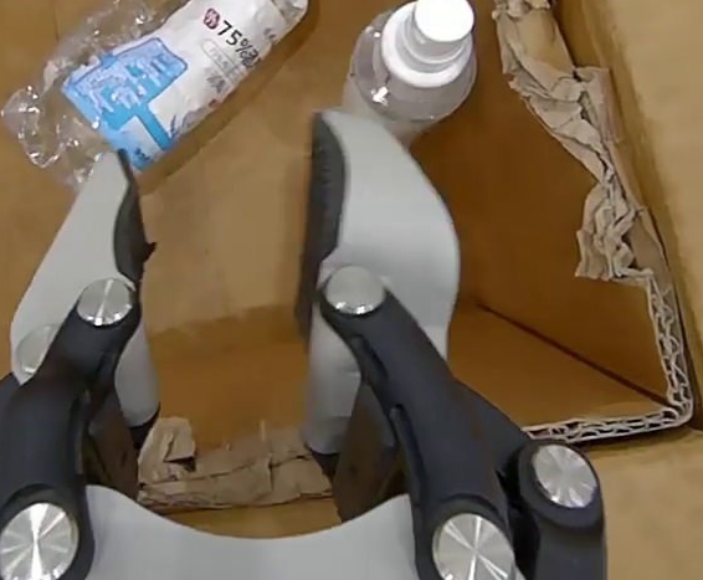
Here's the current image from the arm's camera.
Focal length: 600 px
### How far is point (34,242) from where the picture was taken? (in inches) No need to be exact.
~11in

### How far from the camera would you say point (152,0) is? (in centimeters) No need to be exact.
~25cm

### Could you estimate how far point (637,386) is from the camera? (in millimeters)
~167mm

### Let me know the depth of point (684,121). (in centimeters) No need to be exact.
~14cm

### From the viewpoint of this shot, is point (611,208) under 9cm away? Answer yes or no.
no

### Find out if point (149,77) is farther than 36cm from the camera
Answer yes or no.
no

